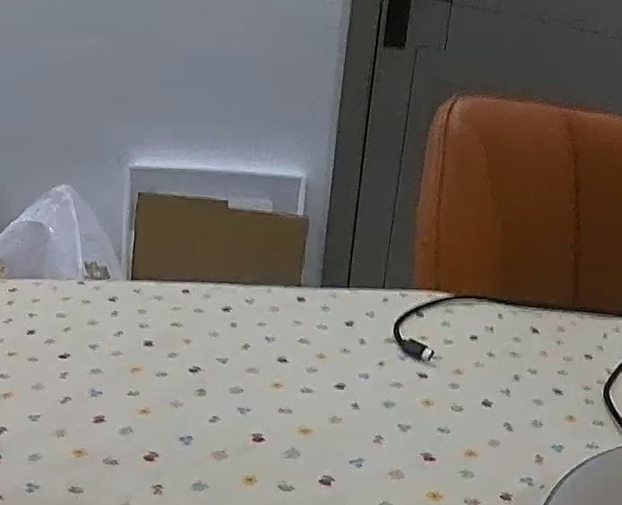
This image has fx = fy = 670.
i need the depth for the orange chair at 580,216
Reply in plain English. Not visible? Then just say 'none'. In camera coordinates, the orange chair at 580,216 has a depth of 689 mm.
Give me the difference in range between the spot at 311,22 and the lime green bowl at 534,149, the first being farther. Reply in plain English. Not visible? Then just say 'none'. none
